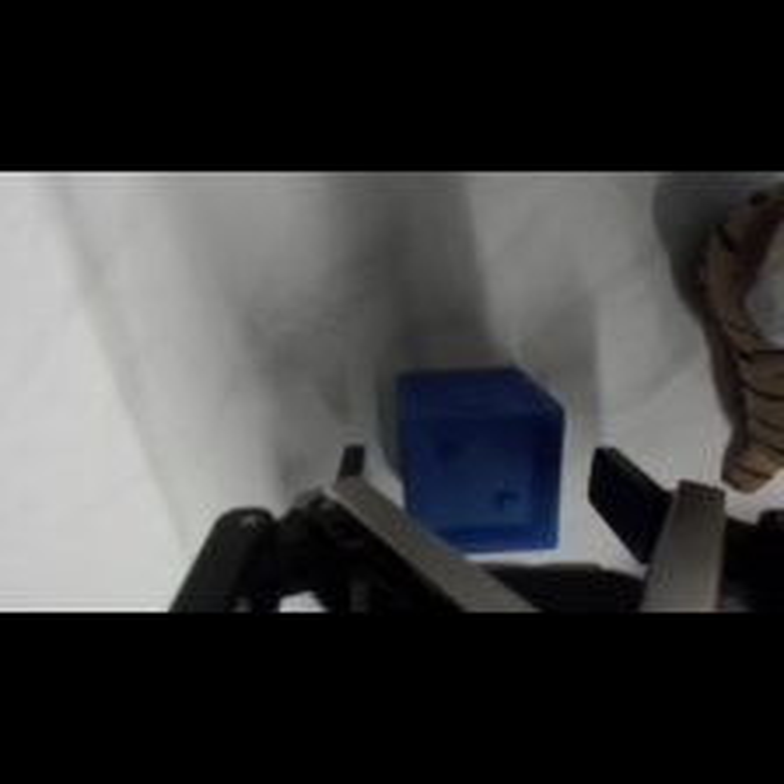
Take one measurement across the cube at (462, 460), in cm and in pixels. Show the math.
True size ~ 5.8 cm
Opposite edges: (397, 460), (561, 460)
Size in the image = 561 - 397 = 164 px
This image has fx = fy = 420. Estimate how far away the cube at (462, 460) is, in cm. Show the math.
Depth = focal length * true size / size in the image = 420 * 5.8 / 164 = 14.9 cm
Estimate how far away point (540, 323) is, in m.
0.183
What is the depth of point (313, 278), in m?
0.176
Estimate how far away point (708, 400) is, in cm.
19.5
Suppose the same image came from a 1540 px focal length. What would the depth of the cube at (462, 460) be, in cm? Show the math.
Depth = focal length * true size / size in the image = 1540 * 5.8 / 164 = 54.5 cm
